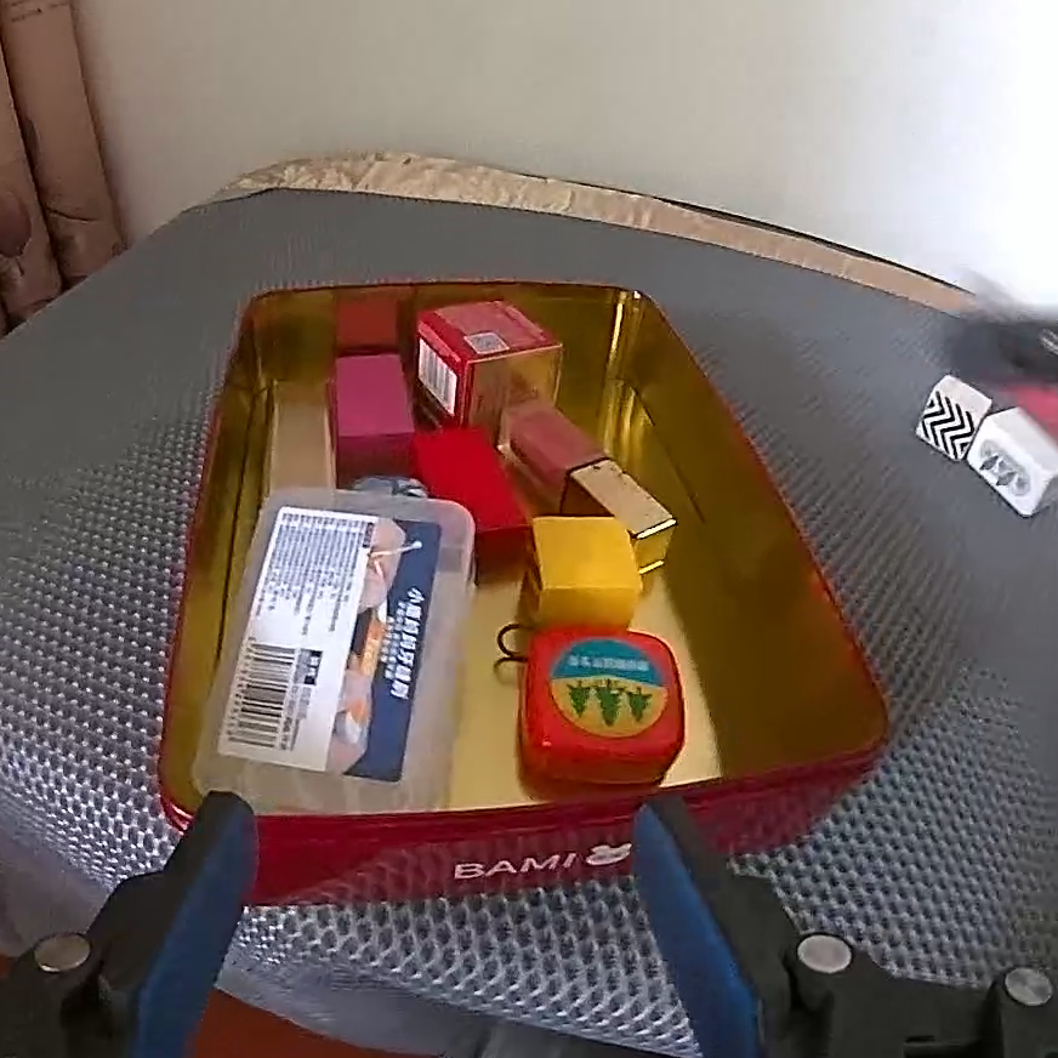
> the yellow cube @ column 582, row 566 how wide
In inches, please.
About 1.2 in
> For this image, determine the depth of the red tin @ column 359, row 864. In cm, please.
About 15.5 cm
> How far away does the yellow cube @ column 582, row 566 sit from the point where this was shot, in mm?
About 215 mm
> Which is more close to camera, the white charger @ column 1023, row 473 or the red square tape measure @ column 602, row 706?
The red square tape measure
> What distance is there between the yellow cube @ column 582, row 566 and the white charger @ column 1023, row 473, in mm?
About 246 mm
